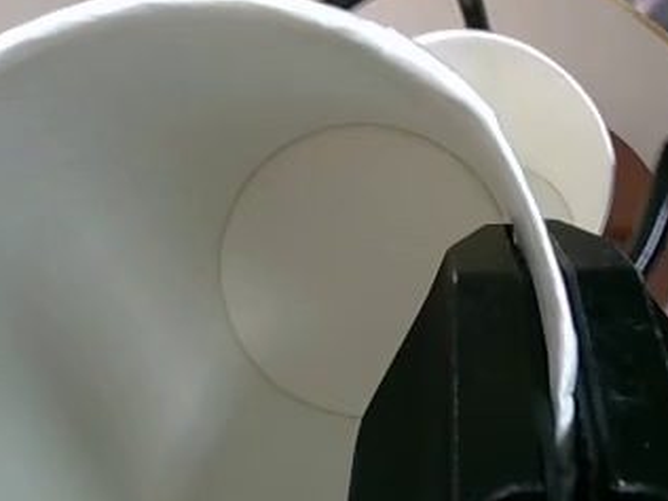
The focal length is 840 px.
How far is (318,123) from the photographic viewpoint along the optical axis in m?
0.12

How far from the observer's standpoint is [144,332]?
0.423 ft

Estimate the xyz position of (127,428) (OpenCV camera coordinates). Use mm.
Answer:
(-28, 24, 121)

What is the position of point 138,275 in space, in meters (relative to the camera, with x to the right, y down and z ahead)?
(-0.028, 0.004, 0.126)

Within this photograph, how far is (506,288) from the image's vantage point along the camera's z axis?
2.80 inches

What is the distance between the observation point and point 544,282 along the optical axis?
6.9 cm

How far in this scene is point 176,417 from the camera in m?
0.13

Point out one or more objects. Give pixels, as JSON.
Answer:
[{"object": "wire cup holder", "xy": [654, 227]}]

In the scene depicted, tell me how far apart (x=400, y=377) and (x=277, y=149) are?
7.0cm

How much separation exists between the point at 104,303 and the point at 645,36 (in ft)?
0.75

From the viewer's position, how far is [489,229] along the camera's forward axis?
0.08 m

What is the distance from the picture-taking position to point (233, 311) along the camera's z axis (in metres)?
0.15

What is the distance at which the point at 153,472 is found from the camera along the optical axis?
4.84 inches

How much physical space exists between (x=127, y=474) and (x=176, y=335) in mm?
25

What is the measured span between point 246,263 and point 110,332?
0.03m
